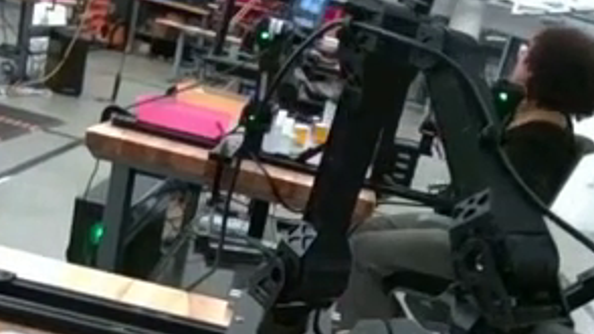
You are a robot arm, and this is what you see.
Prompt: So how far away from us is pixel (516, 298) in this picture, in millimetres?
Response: The depth is 552 mm.

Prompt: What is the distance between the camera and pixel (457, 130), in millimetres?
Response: Maybe 612 mm.

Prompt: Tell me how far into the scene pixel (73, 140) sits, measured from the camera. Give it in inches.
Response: That's 188.4 in.

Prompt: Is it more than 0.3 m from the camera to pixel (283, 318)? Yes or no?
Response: Yes

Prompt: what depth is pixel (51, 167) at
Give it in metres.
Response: 4.166 m.

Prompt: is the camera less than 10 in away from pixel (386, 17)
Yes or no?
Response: No

